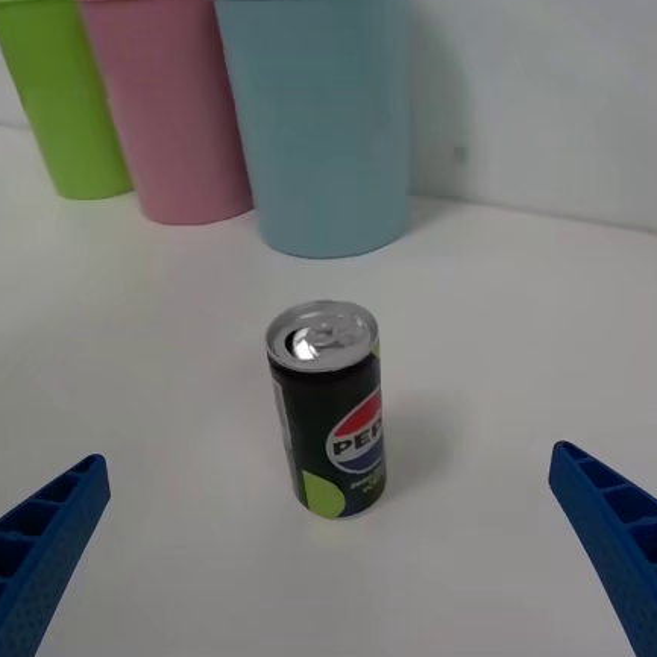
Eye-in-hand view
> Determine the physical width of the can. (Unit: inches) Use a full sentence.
The can is roughly 1.9 in across.
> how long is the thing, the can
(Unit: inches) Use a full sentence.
The estimate for the length of the can is 4.4 in.
